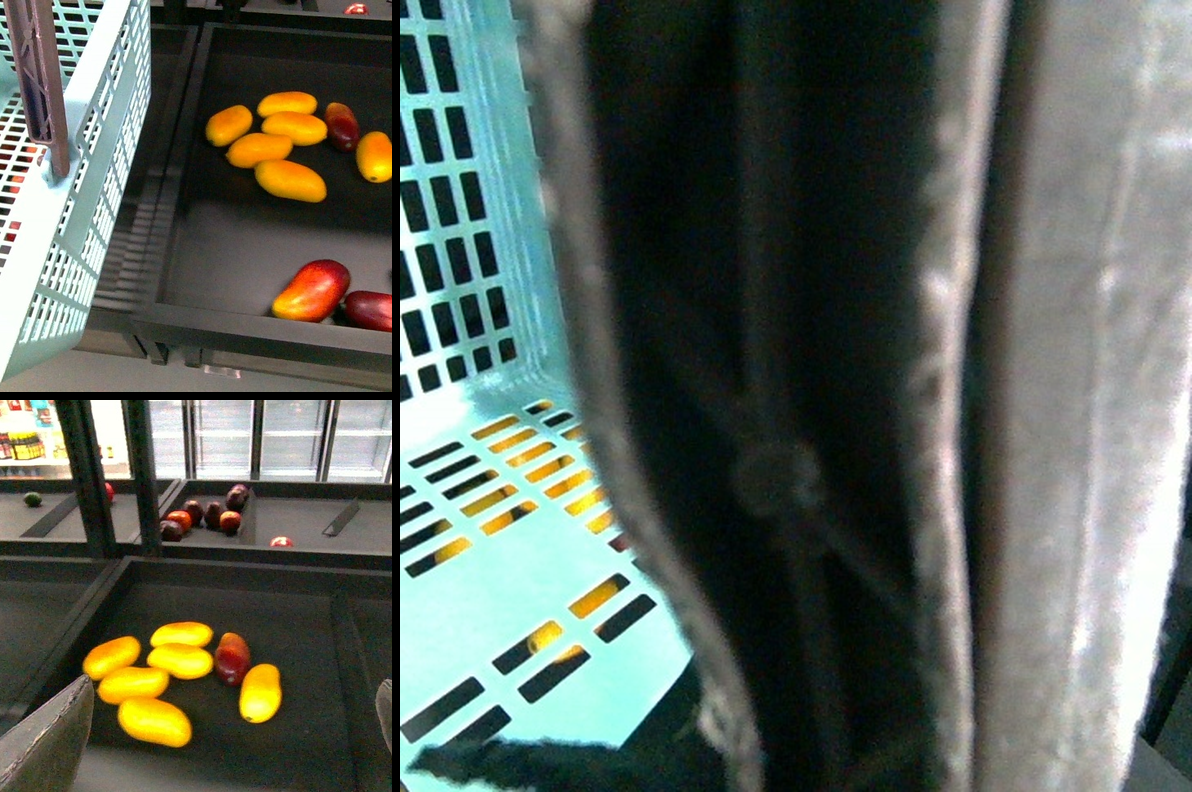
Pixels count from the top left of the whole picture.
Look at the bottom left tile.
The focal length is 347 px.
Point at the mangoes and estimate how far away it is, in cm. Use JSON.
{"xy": [156, 721], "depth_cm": 51.9}
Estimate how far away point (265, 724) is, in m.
0.56
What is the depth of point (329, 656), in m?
0.69
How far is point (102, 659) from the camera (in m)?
0.64
